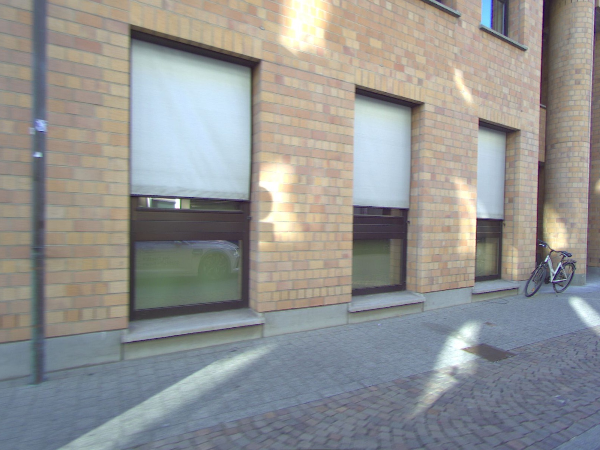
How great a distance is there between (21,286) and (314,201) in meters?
3.30

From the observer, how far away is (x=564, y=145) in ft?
29.9

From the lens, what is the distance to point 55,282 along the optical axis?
149 inches

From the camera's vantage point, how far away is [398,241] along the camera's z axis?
6.62 metres

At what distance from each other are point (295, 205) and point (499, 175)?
5.30m

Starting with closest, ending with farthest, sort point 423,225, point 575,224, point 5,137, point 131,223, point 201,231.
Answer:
1. point 5,137
2. point 131,223
3. point 201,231
4. point 423,225
5. point 575,224

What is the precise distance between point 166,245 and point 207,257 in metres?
0.53

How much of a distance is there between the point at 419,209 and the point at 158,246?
4153 millimetres

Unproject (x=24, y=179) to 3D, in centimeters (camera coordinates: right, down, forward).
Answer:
(-258, -41, 365)

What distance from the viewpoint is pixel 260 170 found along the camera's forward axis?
4.75m

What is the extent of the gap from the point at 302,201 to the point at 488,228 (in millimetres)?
4824

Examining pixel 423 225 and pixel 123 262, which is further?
pixel 423 225

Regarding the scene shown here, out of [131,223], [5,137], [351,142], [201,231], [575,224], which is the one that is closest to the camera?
[5,137]

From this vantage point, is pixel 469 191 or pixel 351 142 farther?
pixel 469 191

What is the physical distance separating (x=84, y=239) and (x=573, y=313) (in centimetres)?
755

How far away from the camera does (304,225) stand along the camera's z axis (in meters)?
5.11

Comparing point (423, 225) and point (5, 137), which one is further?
point (423, 225)

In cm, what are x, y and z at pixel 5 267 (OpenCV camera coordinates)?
(-270, 37, 357)

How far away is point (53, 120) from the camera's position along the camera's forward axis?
12.3 feet

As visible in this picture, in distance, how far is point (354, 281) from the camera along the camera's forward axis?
6234mm

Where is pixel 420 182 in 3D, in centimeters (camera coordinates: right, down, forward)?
(206, -70, 619)

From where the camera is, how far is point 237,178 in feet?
16.2

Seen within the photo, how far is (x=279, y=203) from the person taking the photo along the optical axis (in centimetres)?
489
